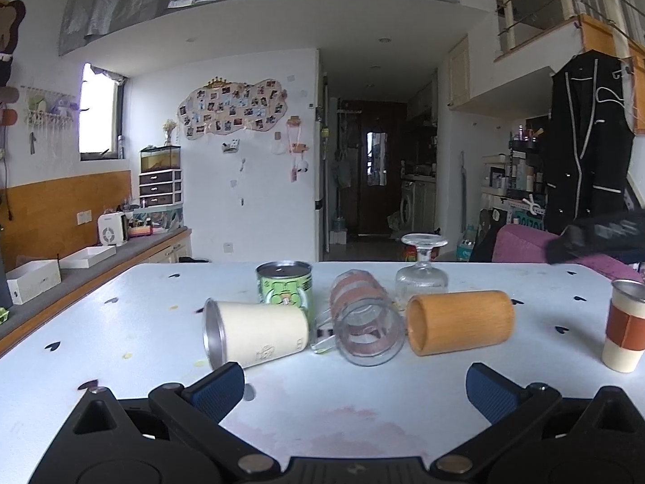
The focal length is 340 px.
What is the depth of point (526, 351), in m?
0.371
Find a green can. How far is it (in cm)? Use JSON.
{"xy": [284, 283], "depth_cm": 38.4}
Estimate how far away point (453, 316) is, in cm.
34.5
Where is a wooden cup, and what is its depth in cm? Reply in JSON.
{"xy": [459, 322], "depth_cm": 34.6}
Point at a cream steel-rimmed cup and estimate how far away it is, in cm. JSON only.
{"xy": [256, 334], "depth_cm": 31.3}
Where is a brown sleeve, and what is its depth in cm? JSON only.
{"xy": [631, 326], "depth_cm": 28.1}
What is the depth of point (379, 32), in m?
1.729
